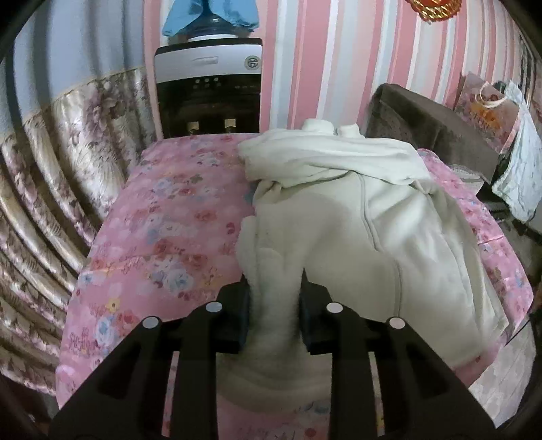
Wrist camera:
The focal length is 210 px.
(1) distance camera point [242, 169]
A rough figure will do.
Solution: 43 centimetres
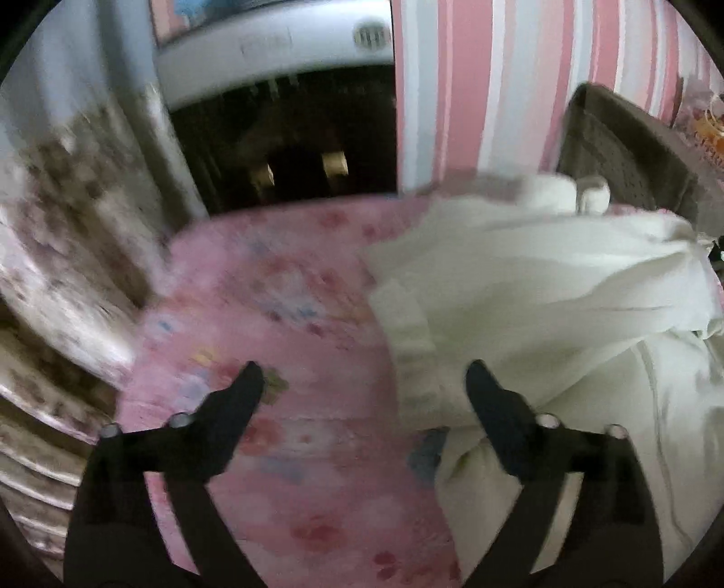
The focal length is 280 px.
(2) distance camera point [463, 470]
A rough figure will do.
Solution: 14 centimetres
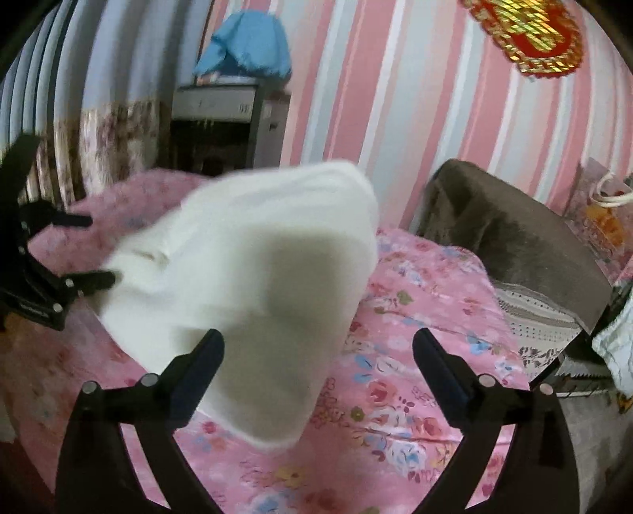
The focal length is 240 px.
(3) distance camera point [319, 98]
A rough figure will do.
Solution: 81 centimetres
